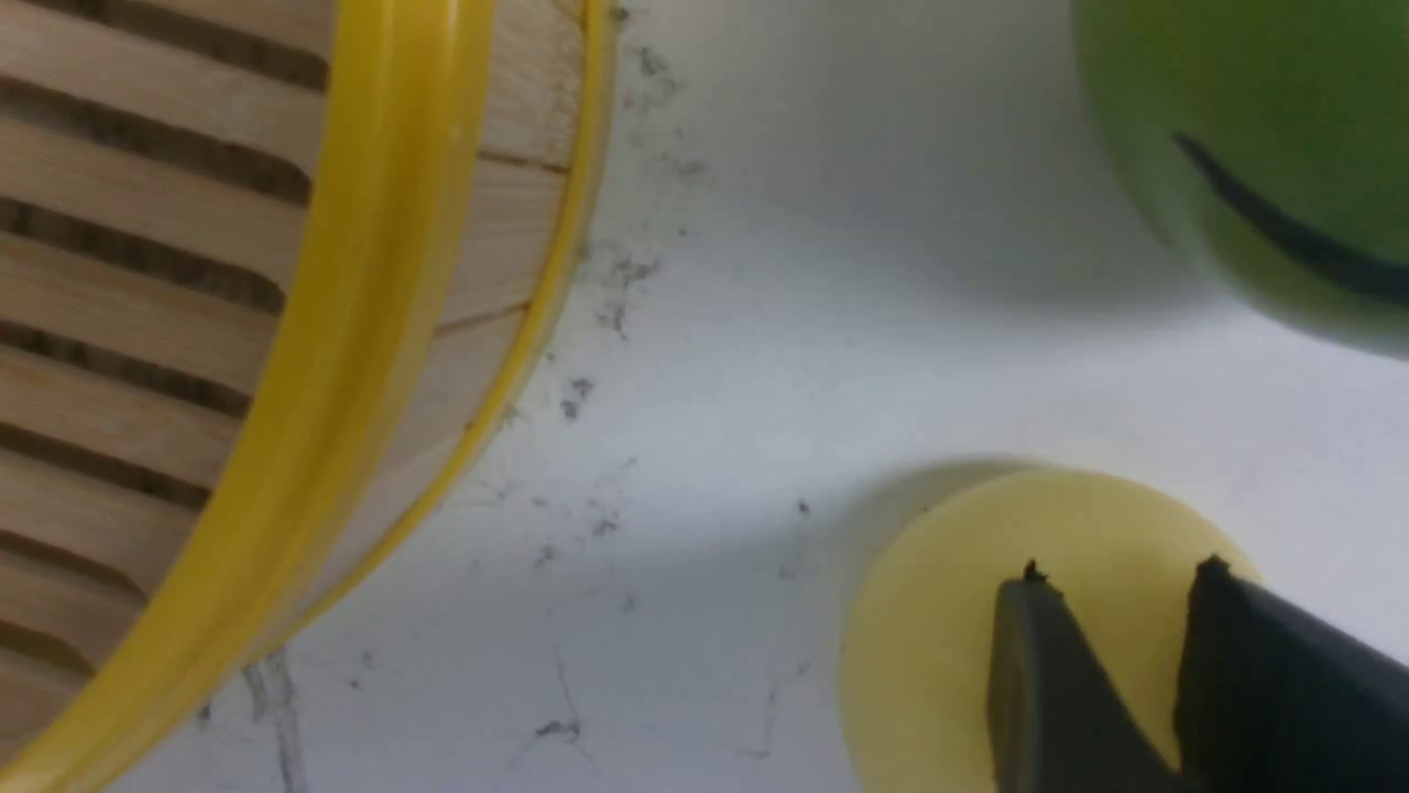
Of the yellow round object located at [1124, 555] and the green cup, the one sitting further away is the yellow round object.
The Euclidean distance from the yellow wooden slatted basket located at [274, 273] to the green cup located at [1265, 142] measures 11 cm.
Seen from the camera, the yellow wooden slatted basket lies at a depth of 12 cm.
